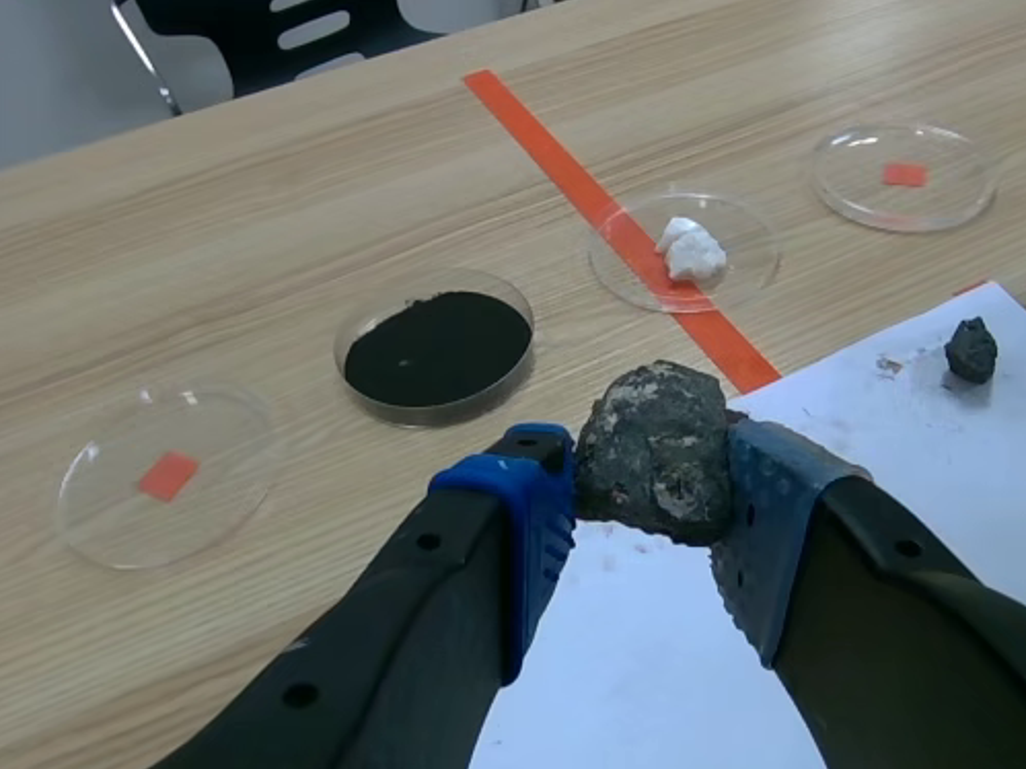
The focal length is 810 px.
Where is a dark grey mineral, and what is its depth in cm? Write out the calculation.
Location: (652, 447)
Opposite edges: (653, 364), (653, 531)
Apparent span = 531 - 364 = 167 px
True span ≈ 2.9 cm
Depth = focal length × true span / apparent span = 810 × 2.9 / 167 = 14.1 cm
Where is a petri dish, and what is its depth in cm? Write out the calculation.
Location: (899, 179)
Opposite edges: (813, 177), (994, 177)
Apparent span = 994 - 813 = 181 px
True span ≈ 9.3 cm
Depth = focal length × true span / apparent span = 810 × 9.3 / 181 = 41.6 cm
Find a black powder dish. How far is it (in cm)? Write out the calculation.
Location: (443, 354)
Opposite edges: (354, 394), (528, 306)
Apparent span = √((528 - 354)² + (394 - 306)²) = 195 px
True span ≈ 9.0 cm
Depth = focal length × true span / apparent span = 810 × 9.0 / 195 = 37.4 cm
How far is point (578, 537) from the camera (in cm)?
29.7
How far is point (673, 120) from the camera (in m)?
0.470
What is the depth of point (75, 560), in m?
0.308
